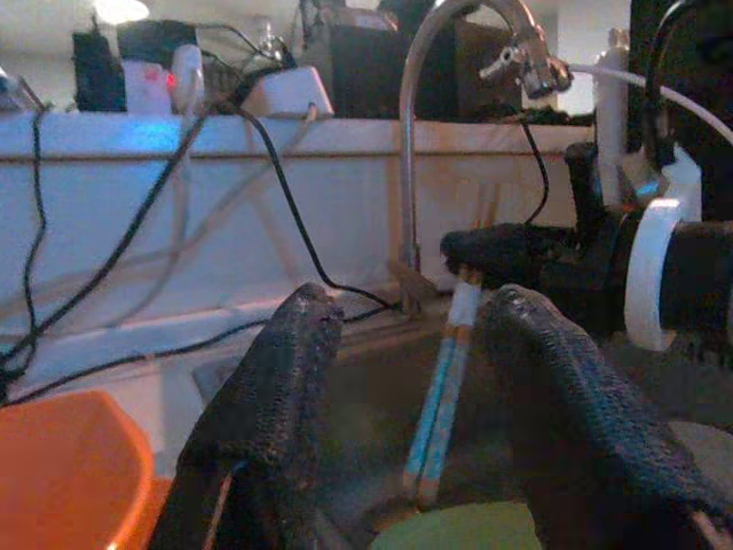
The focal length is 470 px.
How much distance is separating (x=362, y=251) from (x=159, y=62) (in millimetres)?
301

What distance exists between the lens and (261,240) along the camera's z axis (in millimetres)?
503

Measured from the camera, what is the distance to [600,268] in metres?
0.18

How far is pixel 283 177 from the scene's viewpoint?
427 millimetres

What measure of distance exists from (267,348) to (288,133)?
0.44 m

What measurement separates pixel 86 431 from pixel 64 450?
12 millimetres

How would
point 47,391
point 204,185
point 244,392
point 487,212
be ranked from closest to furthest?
point 244,392, point 47,391, point 204,185, point 487,212

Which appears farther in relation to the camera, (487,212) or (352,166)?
(487,212)

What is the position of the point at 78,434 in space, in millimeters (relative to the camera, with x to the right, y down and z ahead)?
(-138, 74, 214)

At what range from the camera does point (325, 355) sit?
82 millimetres

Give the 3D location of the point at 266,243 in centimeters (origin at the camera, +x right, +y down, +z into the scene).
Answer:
(-11.7, -3.6, 50.6)

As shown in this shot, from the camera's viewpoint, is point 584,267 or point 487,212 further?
point 487,212

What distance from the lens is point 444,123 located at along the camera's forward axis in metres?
0.57

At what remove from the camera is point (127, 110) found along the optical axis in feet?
1.54

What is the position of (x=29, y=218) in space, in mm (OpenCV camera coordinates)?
(-296, -50, 392)

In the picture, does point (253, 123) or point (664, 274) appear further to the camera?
point (253, 123)

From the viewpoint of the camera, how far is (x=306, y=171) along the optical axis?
0.51m

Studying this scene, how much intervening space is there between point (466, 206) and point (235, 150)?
1.041ft

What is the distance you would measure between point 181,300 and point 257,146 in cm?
17.8

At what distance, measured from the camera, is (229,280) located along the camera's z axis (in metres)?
0.49

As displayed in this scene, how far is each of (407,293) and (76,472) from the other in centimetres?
37.9

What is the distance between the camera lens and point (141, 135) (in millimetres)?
422

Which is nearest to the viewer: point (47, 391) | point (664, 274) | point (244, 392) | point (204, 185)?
point (244, 392)
